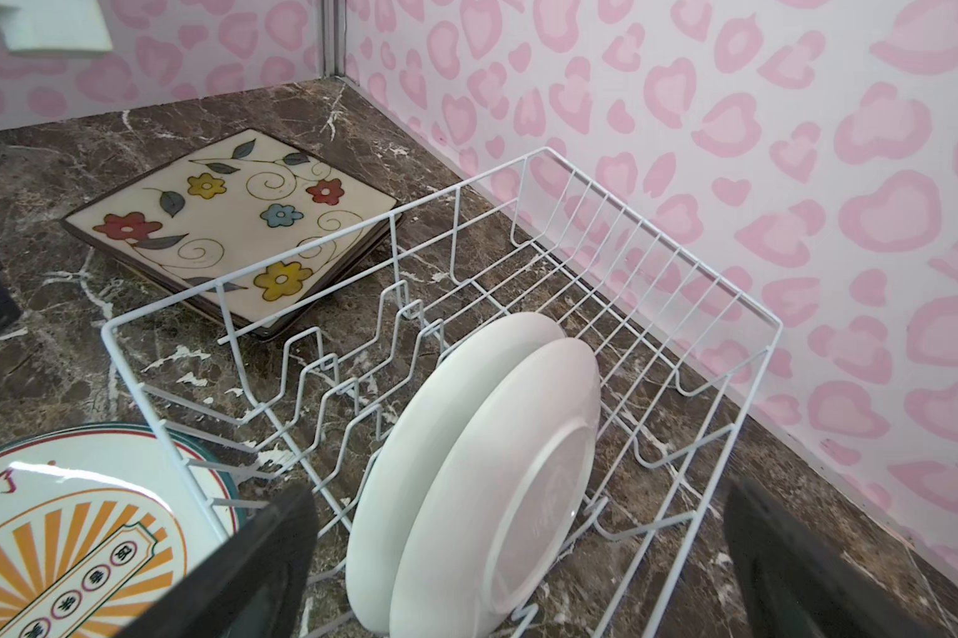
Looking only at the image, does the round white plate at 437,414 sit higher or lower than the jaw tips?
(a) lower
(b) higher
(b)
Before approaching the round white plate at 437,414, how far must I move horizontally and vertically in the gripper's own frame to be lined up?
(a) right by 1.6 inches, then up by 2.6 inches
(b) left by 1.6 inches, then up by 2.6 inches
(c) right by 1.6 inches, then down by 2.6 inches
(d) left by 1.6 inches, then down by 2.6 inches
(d)
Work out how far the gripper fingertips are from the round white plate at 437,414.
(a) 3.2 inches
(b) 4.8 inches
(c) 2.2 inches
(b)
